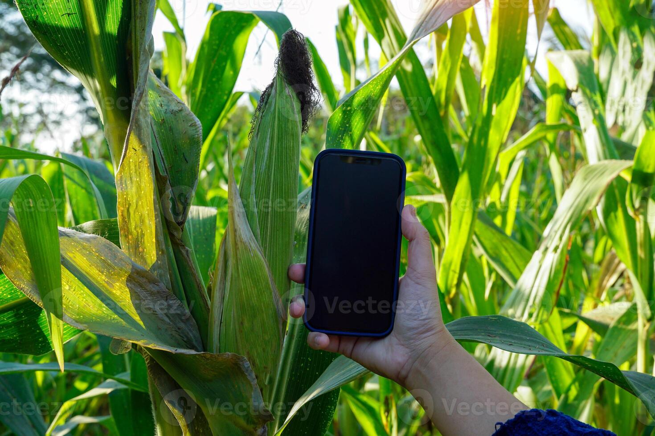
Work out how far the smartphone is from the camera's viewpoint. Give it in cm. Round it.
About 51 cm.
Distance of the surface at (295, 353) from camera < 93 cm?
Yes.
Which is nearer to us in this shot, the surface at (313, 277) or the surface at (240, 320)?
The surface at (240, 320).
